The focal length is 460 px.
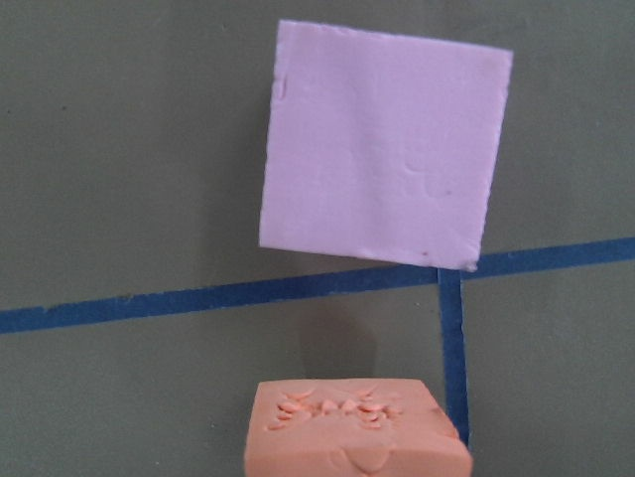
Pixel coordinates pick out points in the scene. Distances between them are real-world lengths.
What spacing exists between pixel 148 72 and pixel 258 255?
0.081m

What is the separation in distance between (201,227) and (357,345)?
8.1 cm

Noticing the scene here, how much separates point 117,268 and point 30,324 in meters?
0.043

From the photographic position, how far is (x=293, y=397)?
14.4cm

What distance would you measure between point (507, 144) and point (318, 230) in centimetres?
10.0

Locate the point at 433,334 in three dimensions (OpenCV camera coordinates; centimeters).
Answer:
(4.9, 3.9, 19.5)

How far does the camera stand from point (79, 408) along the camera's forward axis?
0.193m

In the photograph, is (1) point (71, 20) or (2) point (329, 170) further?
(1) point (71, 20)

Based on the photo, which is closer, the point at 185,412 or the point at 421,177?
the point at 421,177

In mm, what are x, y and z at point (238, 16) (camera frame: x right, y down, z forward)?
(-29, -83, 170)

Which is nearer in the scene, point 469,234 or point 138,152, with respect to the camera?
point 469,234

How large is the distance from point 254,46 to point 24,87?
8.7 cm

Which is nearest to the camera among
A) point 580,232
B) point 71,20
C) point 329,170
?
point 329,170

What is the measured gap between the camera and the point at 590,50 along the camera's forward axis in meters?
0.178

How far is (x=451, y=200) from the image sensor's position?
0.126 m

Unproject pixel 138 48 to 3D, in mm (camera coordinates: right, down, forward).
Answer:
(-66, -71, 170)

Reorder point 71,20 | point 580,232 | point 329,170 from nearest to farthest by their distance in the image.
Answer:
point 329,170, point 71,20, point 580,232

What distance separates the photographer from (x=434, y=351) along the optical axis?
7.72 inches

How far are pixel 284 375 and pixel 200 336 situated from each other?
38 millimetres

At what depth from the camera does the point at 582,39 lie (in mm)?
177

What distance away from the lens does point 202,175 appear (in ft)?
0.589

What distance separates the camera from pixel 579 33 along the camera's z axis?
6.97 inches

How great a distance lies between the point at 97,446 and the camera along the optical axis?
0.644 feet
